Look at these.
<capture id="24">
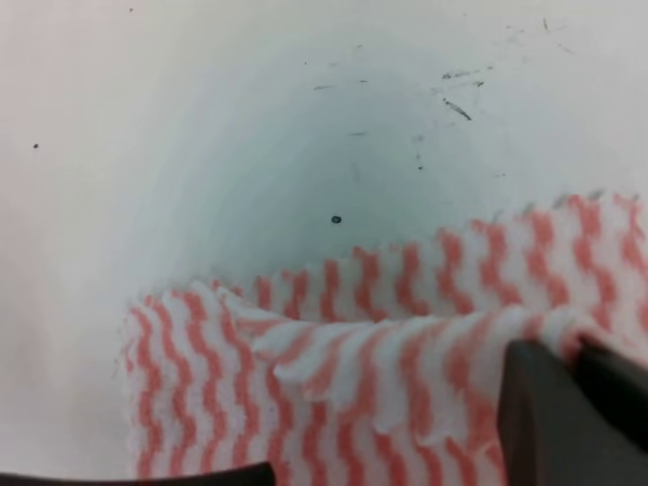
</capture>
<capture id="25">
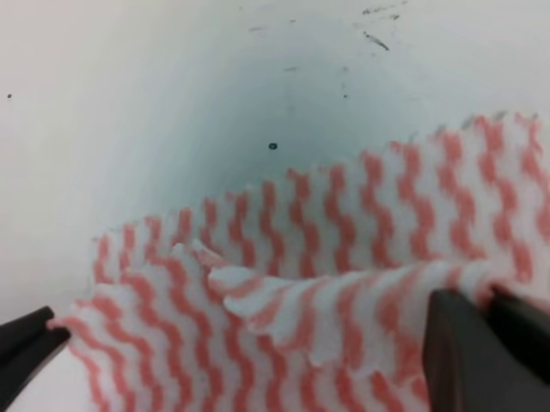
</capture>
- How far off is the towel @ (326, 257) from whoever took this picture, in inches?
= 7.7
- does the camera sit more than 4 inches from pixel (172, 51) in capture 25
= yes
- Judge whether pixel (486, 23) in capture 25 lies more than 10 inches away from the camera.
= no
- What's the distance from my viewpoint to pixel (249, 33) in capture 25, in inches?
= 9.5
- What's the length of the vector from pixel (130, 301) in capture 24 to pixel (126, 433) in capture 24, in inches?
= 2.1
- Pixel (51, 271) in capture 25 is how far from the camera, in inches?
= 10.0
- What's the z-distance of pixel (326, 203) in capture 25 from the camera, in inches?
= 8.2
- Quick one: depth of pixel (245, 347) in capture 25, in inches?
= 7.0
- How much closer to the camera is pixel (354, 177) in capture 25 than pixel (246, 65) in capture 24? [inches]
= 2.6
